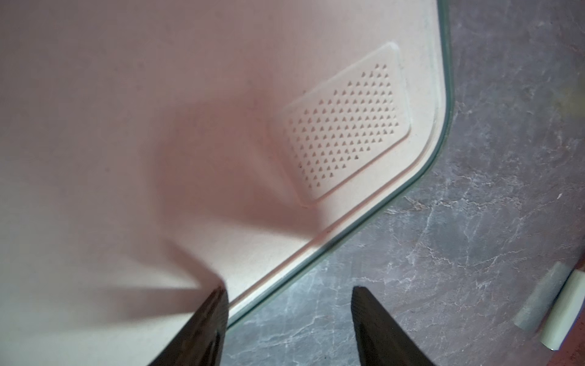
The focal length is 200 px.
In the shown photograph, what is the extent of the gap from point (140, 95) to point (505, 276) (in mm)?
365

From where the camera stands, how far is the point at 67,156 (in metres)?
0.07

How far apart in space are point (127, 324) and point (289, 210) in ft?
0.28

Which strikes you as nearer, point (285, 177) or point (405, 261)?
point (285, 177)

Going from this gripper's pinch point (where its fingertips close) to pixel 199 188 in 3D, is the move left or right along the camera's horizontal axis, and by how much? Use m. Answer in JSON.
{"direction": "left", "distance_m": 0.038}

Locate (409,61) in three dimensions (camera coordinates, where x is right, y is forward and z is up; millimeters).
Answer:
(58, 99, 55)

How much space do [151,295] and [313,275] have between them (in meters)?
0.08

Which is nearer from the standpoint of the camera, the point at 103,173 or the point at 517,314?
the point at 103,173

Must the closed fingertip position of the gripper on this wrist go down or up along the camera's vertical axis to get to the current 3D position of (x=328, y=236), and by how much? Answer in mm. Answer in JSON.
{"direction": "up", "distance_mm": 21}

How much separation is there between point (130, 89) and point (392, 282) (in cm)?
18.6

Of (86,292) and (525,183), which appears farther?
(525,183)

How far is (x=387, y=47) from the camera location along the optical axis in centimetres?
9.3

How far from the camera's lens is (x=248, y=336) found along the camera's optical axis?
11.9cm

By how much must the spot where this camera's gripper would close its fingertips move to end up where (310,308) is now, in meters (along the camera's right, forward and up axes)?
(0.013, 0.036, -0.025)

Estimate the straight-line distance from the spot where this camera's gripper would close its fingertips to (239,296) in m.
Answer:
0.03

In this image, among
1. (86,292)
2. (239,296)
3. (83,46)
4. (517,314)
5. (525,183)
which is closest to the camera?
(83,46)

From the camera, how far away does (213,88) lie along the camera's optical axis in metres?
0.07

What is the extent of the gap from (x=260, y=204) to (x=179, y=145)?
4.1 cm

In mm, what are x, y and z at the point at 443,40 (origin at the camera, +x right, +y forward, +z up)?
(79, 106, 68)

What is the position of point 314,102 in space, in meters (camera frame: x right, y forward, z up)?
(0.010, 0.089, 0.032)

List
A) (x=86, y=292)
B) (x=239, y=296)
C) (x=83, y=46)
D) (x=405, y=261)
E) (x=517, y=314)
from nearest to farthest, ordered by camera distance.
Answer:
1. (x=83, y=46)
2. (x=86, y=292)
3. (x=239, y=296)
4. (x=405, y=261)
5. (x=517, y=314)

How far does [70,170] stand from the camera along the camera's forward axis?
0.07 metres

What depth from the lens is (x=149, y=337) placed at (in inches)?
3.79

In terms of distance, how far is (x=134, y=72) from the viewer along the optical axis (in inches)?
2.60

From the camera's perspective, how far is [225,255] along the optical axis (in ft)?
0.32

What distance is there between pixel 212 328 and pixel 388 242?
4.52 inches

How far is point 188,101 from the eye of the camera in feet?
0.24
